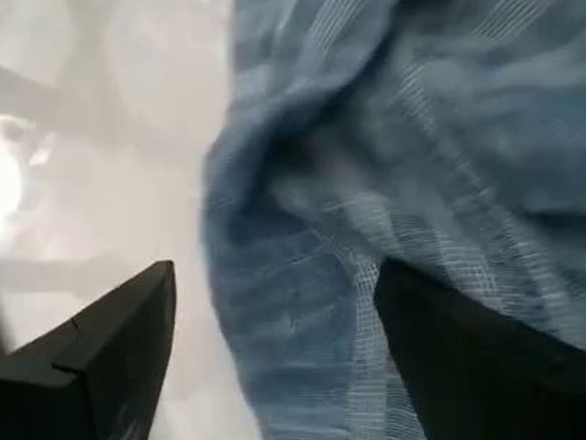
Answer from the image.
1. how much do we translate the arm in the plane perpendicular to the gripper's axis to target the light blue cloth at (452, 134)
Right: 3.5 cm; up: 3.6 cm.
